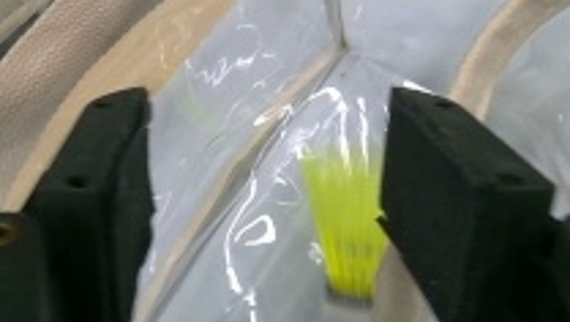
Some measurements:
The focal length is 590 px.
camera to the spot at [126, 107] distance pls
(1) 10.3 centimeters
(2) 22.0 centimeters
(1) 10.3 centimeters
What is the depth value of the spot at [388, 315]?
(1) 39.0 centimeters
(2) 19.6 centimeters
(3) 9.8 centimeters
(3) 9.8 centimeters
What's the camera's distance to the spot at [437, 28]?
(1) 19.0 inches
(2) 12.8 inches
(2) 12.8 inches
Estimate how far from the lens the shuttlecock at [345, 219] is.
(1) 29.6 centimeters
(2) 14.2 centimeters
(1) 29.6 centimeters
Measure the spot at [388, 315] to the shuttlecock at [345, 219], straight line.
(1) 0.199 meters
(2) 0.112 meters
(1) 0.199 meters
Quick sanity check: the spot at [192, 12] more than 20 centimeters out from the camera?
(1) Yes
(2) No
(1) Yes
